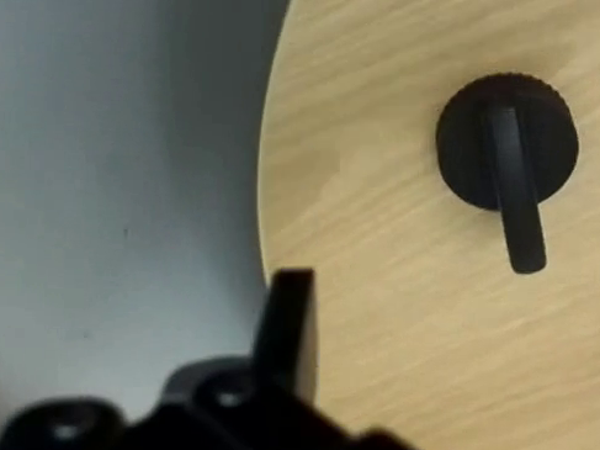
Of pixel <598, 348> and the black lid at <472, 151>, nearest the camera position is the black lid at <472, 151>.
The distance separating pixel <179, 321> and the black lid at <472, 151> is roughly twenty-four centimetres.
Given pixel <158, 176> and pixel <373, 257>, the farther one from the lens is pixel <158, 176>.
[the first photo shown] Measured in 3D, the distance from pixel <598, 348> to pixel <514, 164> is nineteen centimetres.
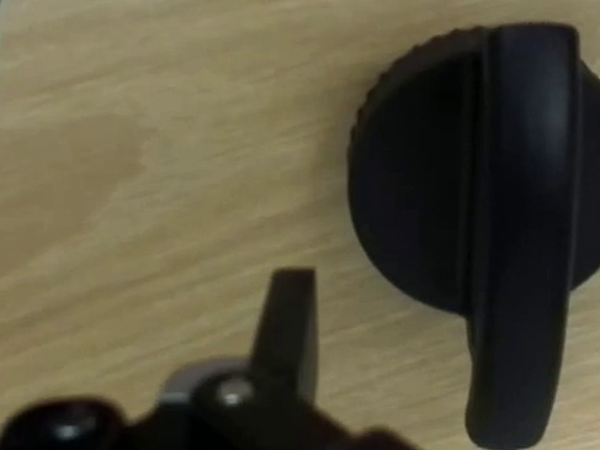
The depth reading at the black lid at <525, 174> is sixteen centimetres.
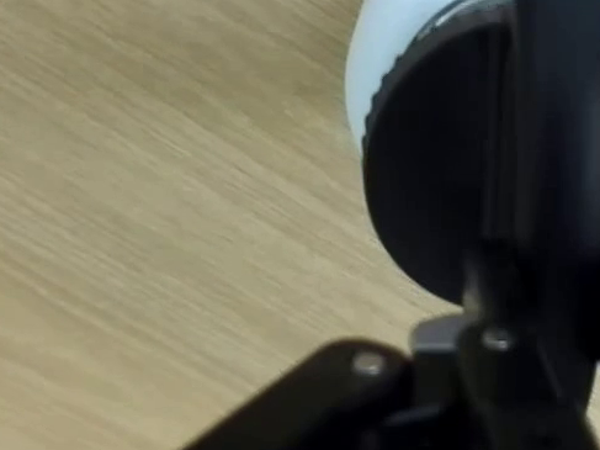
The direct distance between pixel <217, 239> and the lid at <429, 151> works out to twenty-eight centimetres.
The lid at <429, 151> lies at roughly twenty-two centimetres from the camera.
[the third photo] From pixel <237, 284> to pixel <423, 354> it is thirty-seven centimetres.
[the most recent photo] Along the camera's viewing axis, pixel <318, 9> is forty-four centimetres out.
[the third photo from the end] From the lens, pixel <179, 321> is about fifty-eight centimetres away.
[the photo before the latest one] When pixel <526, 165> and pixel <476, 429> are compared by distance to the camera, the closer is pixel <526, 165>.
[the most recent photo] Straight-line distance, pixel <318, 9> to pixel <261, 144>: seven centimetres.
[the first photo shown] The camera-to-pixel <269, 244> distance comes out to forty-nine centimetres.
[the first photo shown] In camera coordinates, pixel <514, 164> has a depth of thirty-nine centimetres.
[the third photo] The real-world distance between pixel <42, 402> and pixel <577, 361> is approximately forty-three centimetres.
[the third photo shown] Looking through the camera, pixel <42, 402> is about fifty-three centimetres away.
